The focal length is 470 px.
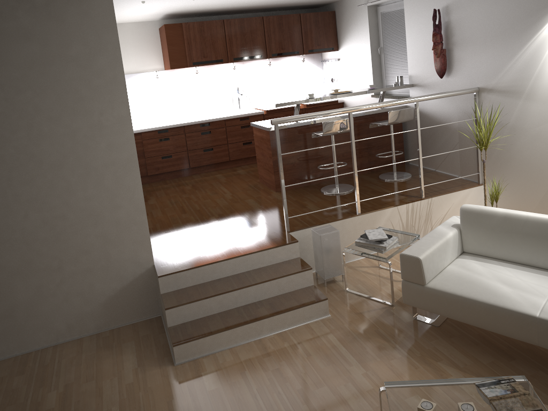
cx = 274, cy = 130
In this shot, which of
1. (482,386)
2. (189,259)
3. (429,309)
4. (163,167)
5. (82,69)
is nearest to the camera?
(482,386)

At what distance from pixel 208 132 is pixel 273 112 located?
42.7 inches

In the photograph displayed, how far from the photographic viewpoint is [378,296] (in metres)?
3.87

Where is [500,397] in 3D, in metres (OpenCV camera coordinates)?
(1.09, 1.28, 2.25)

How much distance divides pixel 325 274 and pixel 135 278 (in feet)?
5.30

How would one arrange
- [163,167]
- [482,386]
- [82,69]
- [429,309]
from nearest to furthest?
[482,386]
[429,309]
[82,69]
[163,167]

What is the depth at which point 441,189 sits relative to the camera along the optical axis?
5021 millimetres

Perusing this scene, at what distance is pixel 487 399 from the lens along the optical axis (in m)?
2.28

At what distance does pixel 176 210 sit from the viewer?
533 cm

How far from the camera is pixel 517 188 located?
183 inches

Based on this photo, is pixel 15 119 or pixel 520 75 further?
pixel 520 75

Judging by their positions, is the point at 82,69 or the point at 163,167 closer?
the point at 82,69

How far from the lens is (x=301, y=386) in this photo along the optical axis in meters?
2.92

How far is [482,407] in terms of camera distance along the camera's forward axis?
89.7 inches

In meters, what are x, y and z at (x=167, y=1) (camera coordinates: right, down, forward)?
(-1.22, -1.47, 5.36)

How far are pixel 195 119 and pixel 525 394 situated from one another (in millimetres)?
5651

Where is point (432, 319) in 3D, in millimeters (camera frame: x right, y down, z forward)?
(1173, 1399, 3476)

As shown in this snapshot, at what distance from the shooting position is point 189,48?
675 centimetres

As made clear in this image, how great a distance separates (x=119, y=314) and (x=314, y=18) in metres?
5.18

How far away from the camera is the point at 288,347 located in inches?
131

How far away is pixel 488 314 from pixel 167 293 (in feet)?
7.59

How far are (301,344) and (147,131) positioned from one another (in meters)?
4.15

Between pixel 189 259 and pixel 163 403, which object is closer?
pixel 163 403
